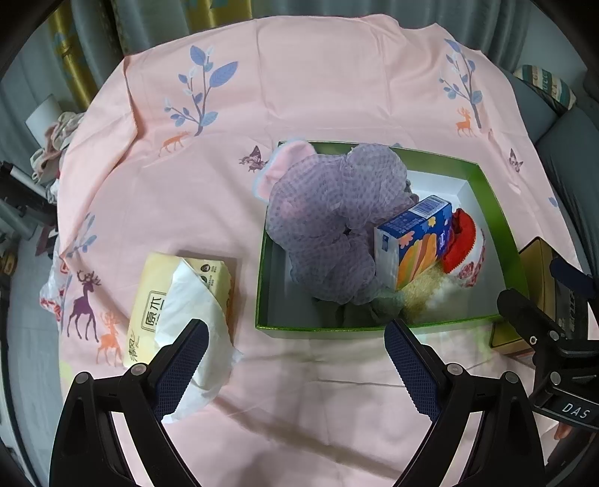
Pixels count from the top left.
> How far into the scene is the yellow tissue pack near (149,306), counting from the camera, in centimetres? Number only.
17
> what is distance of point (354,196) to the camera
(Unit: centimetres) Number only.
14
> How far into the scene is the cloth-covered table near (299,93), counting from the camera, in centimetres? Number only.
35
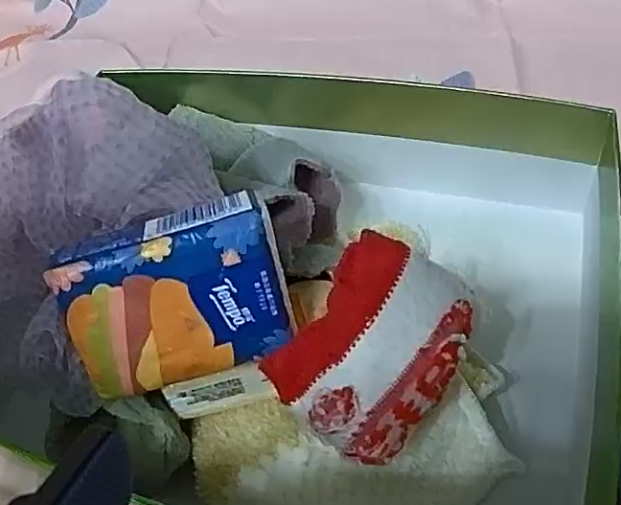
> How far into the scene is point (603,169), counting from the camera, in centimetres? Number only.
23
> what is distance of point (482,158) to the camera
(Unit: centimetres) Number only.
26
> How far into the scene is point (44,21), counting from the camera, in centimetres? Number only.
50
